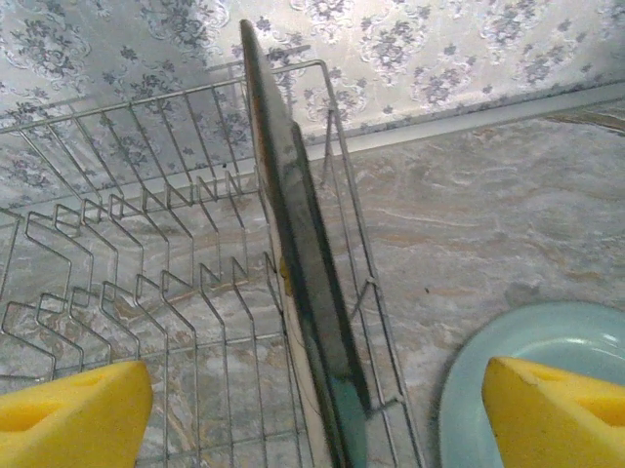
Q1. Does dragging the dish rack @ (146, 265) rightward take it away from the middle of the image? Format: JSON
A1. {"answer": "no"}

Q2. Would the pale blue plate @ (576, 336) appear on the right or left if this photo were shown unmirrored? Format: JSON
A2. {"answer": "right"}

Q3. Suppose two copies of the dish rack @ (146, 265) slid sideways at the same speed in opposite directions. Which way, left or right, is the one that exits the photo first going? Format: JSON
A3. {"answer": "left"}

